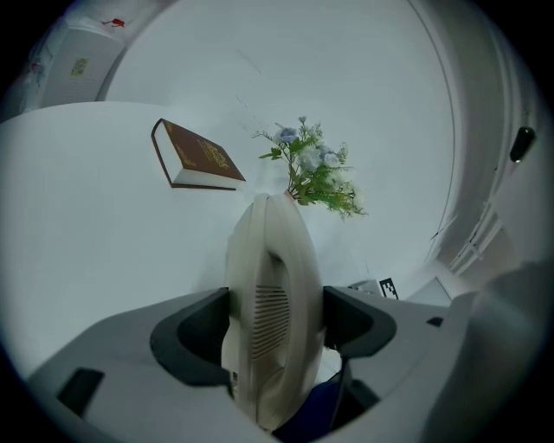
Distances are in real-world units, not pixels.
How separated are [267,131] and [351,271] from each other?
1.189 m

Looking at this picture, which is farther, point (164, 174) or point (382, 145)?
point (382, 145)

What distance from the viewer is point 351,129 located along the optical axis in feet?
1.321

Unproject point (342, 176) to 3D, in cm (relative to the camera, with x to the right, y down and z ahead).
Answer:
(18.2, -12.3, 32.0)

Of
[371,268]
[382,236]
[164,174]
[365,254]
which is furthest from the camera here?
[371,268]

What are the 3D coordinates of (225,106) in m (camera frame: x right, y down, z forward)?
(-0.164, -0.385, 0.335)

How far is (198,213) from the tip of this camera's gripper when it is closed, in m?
0.199

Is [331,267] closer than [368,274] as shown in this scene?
Yes

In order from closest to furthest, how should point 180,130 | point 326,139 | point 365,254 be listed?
point 180,130, point 326,139, point 365,254

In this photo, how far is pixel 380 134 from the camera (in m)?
0.408

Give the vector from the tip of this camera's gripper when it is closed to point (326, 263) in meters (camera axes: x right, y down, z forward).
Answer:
(0.366, 0.246, 0.774)

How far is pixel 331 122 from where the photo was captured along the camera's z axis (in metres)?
0.390

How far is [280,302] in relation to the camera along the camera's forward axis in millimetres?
95

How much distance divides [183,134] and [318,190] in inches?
14.01

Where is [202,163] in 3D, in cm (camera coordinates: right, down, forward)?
(-14.2, -11.7, 22.7)

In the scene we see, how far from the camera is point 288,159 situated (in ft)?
1.054

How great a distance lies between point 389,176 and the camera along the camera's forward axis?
1.715ft

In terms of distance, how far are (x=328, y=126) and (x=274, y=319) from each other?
0.566 meters

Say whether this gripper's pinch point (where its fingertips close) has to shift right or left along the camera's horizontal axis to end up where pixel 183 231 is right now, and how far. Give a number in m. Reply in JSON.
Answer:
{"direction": "left", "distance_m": 0.148}

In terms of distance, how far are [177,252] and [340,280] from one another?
4.276ft

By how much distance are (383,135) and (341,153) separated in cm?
36.9

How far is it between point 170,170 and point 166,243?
13.3 cm

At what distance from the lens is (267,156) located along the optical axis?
315mm

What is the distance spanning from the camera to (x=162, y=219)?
151mm

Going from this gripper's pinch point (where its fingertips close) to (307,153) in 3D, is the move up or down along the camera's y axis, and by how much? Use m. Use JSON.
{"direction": "up", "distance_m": 0.213}

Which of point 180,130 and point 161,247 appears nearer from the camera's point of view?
point 161,247

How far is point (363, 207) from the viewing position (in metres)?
0.293
